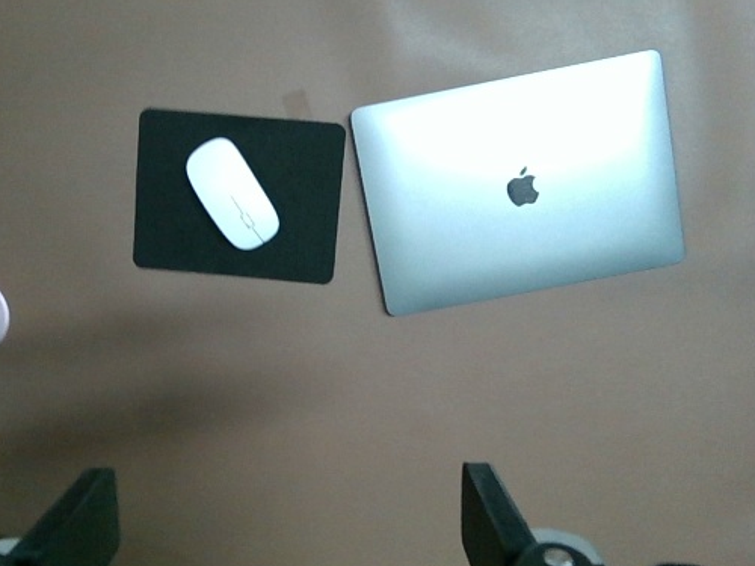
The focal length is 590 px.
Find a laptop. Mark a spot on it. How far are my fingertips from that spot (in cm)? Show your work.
Where the fingertips would meet: pixel (292, 478), depth ≈ 16.4 cm
Laptop: pixel (524, 183), depth ≈ 57.4 cm
Ahead = object depth − fingertip depth = 57.4 − 16.4 = 41.0 cm
Right of the fingertips ≈ 20.2 cm
Down from the fingertips ≈ -13.5 cm
Total distance = √(ahead² + right² + down²) = √(41.0² + 20.2² + (-13.5)²) = 47.7 cm
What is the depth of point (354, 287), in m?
0.600
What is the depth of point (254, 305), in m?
0.605
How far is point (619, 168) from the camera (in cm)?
57.0
